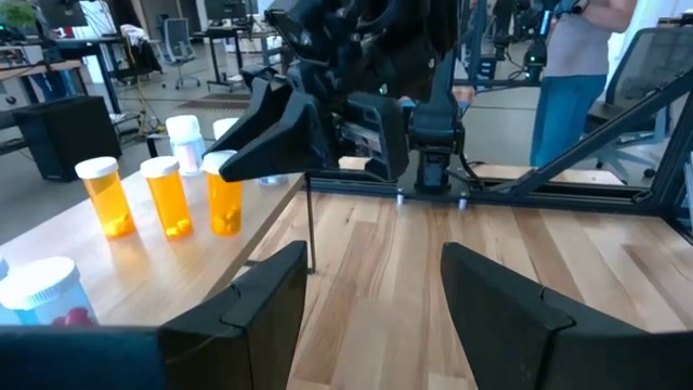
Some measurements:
Prompt: What is the real-world size of the yellow-orange medicine bottle @ (x=159, y=168) at its longest (centimetres)? No need to be exact.
Response: 7 centimetres.

Prompt: Can you measure the yellow-orange medicine bottle @ (x=159, y=168) to the yellow medicine bottle @ (x=97, y=169) (centimetres)? No need to be exact.
Response: 5 centimetres.

